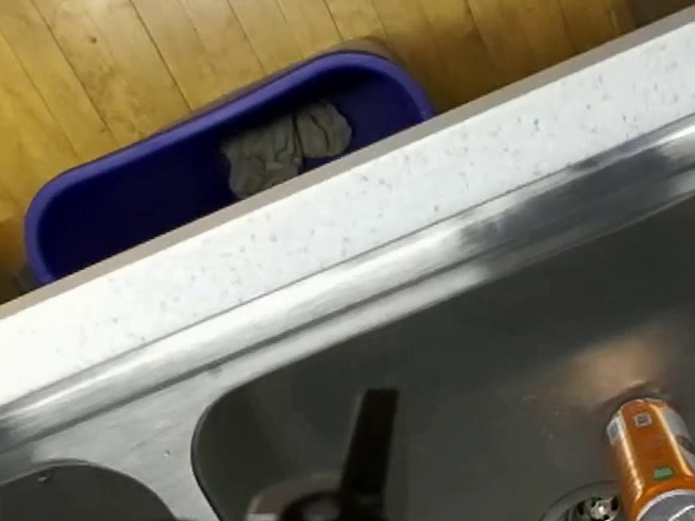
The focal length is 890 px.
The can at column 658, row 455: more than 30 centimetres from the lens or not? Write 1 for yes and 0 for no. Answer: 1
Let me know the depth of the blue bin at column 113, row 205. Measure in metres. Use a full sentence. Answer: Along the camera's viewing axis, the blue bin at column 113, row 205 is 0.981 metres out.
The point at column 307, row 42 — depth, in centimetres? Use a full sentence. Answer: In this image, the depth of the point at column 307, row 42 is roughly 128.3 centimetres.
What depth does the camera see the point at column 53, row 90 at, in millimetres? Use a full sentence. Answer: The point at column 53, row 90 is at a depth of 1339 millimetres.
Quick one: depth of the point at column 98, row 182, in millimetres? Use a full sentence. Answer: The camera is separated from the point at column 98, row 182 by 887 millimetres.
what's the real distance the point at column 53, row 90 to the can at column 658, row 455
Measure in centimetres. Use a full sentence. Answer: The vector from the point at column 53, row 90 to the can at column 658, row 455 has a length of 106.3 centimetres.
